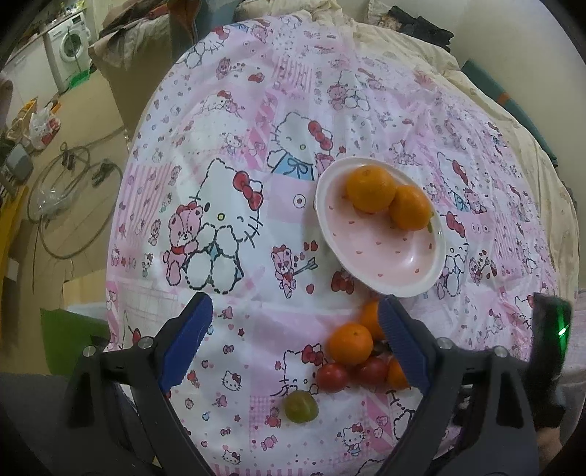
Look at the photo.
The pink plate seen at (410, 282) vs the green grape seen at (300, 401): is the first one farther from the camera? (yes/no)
yes

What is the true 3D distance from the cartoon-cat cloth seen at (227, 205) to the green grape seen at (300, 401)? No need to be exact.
8 in

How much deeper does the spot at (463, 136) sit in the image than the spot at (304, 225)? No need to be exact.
Looks like 7 in.

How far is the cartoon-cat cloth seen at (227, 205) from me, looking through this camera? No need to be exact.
It's about 8 in away.

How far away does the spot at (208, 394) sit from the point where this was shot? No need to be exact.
I'd say 6 in.

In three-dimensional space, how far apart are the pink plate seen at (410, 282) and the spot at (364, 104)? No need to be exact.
Around 12 in.

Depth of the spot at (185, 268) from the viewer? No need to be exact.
About 7 in.

